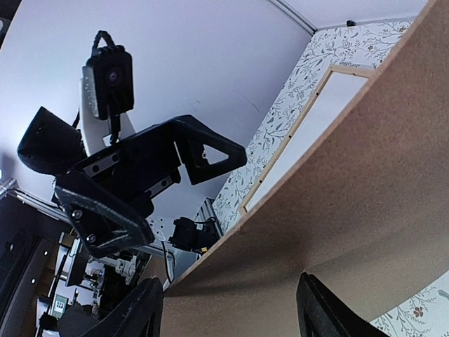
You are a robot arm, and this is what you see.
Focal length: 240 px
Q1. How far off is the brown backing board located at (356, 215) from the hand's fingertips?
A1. The gap is 60 mm.

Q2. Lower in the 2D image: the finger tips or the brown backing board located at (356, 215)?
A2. The finger tips are lower in the 2D image.

